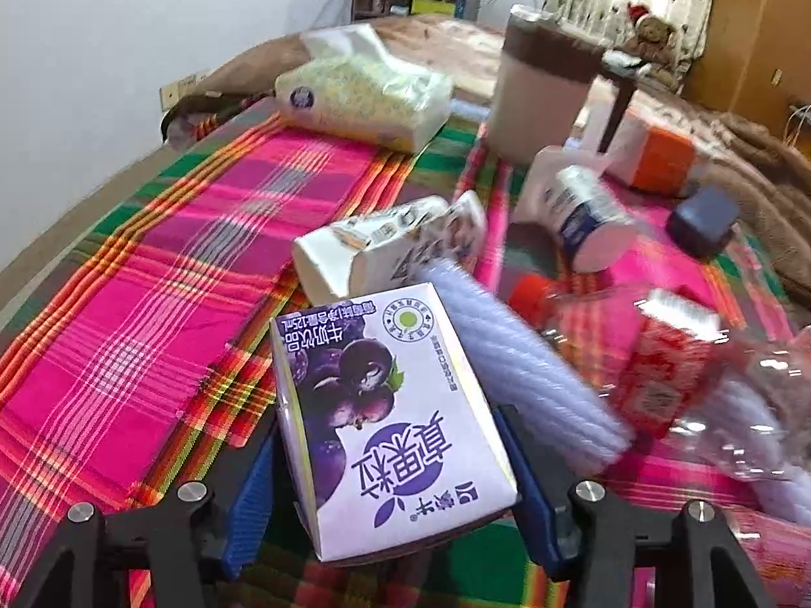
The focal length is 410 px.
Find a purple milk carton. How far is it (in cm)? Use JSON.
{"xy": [378, 418], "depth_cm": 9.3}
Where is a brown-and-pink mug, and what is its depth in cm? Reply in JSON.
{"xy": [543, 102], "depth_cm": 28.5}
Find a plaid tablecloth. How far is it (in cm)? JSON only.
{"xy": [135, 319], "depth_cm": 17.1}
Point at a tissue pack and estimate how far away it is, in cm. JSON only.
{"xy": [365, 96], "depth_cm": 28.9}
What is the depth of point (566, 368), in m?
0.146
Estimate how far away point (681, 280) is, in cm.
25.0
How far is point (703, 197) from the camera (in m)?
0.307
